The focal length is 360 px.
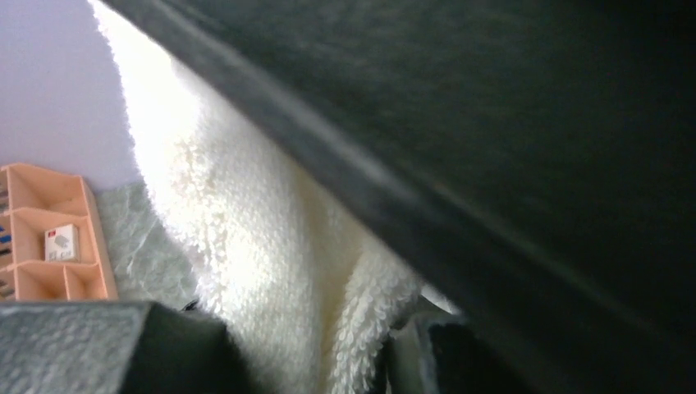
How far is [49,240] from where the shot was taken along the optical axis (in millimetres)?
442

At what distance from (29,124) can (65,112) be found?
0.134ft

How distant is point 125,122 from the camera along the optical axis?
0.497 m

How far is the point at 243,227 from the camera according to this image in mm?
65

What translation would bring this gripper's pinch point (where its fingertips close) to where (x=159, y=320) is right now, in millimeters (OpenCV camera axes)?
(-12, -6, -116)

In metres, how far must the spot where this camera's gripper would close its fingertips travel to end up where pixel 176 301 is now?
0.390

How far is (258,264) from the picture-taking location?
0.205ft

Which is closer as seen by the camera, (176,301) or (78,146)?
(176,301)

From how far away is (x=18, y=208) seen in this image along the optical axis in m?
0.428

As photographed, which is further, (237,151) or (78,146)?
(78,146)

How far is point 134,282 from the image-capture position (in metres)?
0.464

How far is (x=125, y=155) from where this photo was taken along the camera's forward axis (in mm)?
530

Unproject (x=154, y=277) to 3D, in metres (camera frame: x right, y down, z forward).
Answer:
(-0.258, 0.104, 0.471)

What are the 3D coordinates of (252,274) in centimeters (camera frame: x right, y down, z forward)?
(-1.7, 1.3, 6.2)

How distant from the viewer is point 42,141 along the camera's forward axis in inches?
18.10

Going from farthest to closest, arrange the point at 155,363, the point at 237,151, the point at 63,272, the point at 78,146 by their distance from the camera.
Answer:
the point at 78,146 > the point at 63,272 > the point at 237,151 > the point at 155,363

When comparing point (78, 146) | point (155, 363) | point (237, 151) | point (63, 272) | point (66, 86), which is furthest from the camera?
point (78, 146)

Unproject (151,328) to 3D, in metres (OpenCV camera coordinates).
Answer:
(-0.018, 0.012, 0.033)

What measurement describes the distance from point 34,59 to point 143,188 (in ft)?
0.712

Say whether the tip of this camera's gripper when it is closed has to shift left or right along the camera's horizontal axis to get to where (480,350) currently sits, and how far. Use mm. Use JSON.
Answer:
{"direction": "right", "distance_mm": 18}

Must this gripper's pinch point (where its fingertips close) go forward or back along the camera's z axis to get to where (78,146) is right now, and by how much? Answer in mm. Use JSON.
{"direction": "forward", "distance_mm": 338}

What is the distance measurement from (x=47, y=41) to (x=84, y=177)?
20.4 cm

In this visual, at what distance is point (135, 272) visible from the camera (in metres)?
0.471

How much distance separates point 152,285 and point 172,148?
474mm

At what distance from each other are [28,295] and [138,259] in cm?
12.7

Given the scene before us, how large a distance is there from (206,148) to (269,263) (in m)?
0.024
